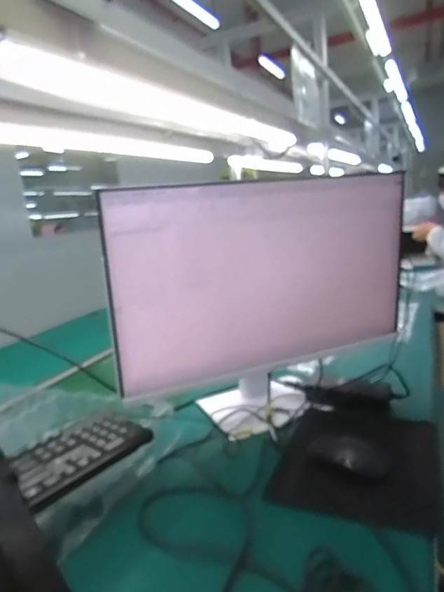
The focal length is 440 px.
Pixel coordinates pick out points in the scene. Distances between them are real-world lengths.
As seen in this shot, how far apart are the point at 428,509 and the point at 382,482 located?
64 millimetres

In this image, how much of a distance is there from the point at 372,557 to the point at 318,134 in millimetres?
1506

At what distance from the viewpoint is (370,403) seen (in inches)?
28.84

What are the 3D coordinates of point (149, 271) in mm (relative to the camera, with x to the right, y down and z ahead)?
(-107, -36, 642)

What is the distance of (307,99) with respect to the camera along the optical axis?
61.75 inches

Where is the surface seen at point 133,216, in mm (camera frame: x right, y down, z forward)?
(-122, -110, 604)

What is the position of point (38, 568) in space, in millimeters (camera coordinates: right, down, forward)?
(-166, 246, 394)

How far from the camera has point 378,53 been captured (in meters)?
2.206

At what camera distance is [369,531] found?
49.6 cm

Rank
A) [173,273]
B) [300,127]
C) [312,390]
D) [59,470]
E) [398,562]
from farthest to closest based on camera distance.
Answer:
1. [300,127]
2. [312,390]
3. [173,273]
4. [59,470]
5. [398,562]

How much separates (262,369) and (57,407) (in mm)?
398

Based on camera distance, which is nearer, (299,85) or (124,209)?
(124,209)

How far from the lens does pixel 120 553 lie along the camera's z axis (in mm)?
491

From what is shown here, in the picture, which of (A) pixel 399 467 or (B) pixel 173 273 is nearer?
(A) pixel 399 467

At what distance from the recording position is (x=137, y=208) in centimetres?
60.4

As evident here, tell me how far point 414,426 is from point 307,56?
4.340ft

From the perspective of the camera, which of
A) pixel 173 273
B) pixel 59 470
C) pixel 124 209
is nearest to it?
pixel 59 470

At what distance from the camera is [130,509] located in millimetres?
570

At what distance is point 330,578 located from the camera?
0.436 m

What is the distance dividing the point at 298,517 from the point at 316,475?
7.7cm

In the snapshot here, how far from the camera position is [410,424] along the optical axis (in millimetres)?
668

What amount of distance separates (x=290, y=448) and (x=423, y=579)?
24.4 centimetres

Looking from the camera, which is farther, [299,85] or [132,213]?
[299,85]
